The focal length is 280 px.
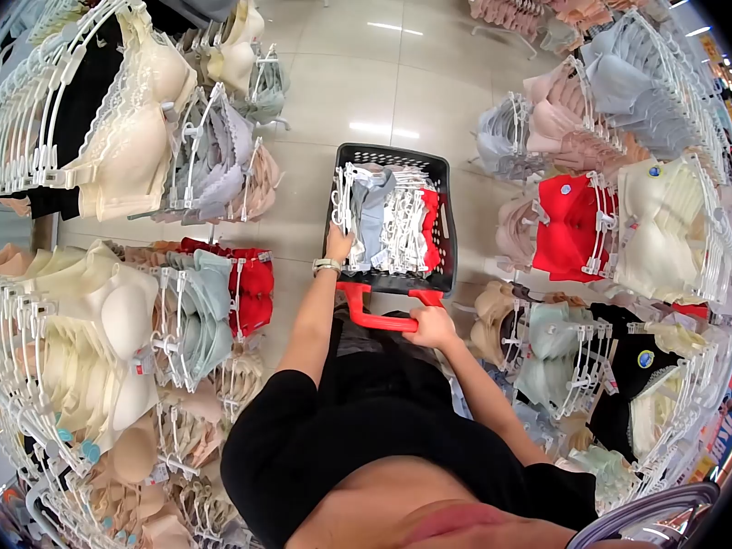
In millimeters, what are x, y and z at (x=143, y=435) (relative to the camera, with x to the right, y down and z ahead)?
(-461, 344, 378)

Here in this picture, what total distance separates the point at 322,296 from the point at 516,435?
42.0 cm

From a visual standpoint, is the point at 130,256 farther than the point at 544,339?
No

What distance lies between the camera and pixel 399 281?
2.965 feet

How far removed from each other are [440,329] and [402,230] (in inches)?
17.35

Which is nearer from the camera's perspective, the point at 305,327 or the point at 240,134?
the point at 305,327

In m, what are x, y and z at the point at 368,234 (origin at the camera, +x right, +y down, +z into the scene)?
(0.006, -0.120, 0.848)

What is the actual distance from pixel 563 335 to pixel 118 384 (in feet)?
3.234

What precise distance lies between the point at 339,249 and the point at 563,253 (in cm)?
60.2

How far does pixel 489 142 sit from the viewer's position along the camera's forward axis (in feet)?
3.018

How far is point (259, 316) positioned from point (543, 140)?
3.665ft

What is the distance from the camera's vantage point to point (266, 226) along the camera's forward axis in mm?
1305

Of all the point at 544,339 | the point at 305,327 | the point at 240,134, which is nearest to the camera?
the point at 305,327

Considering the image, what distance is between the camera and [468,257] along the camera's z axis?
4.737ft

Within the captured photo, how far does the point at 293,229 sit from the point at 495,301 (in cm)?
95.2

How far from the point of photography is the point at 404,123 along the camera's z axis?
134.1cm

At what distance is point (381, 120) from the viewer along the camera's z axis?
1310 mm

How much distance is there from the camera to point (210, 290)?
55.6 centimetres

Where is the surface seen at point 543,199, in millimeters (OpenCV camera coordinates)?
(538, -224, 707)

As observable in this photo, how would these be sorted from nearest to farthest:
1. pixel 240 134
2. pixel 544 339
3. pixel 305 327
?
1. pixel 305 327
2. pixel 240 134
3. pixel 544 339

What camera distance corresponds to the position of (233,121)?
1.649ft

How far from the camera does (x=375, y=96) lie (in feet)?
4.227
